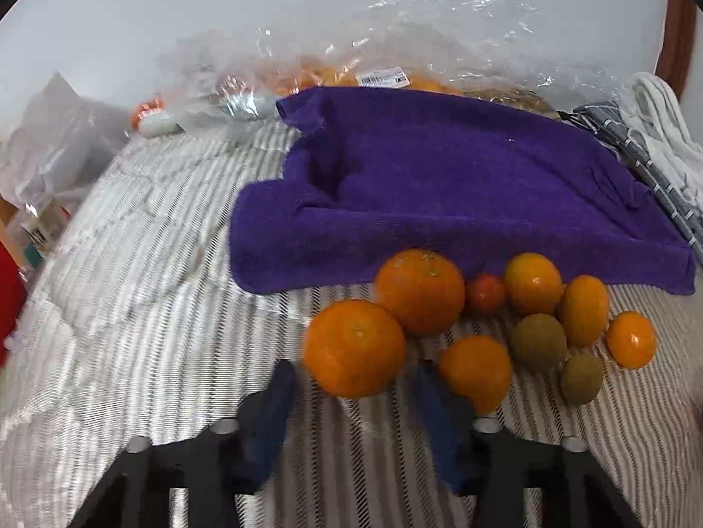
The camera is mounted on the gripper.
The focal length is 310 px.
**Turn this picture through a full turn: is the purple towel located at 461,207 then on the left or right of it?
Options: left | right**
right

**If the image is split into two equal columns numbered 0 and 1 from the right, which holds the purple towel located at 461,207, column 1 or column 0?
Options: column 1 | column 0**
column 0

